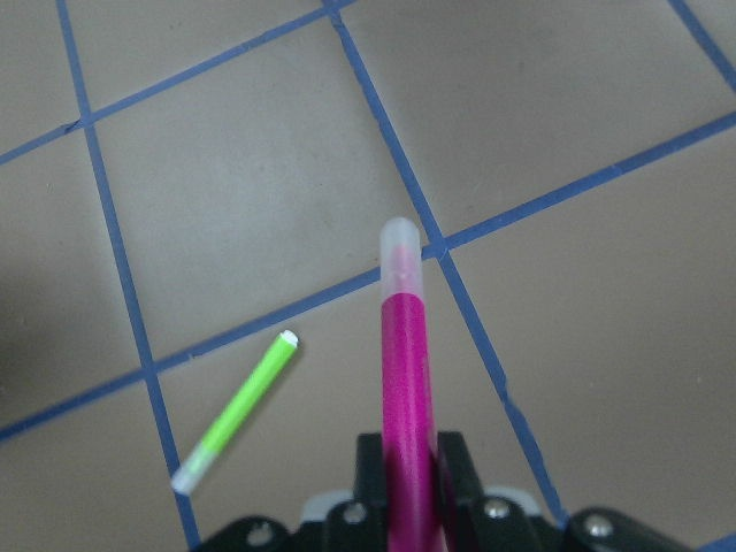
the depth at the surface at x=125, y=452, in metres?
0.396 metres
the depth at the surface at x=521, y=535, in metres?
0.100 metres
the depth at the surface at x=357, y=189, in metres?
0.413 metres
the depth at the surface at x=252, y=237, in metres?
0.420 metres
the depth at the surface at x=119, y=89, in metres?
0.483 metres
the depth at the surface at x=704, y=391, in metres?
0.333 metres
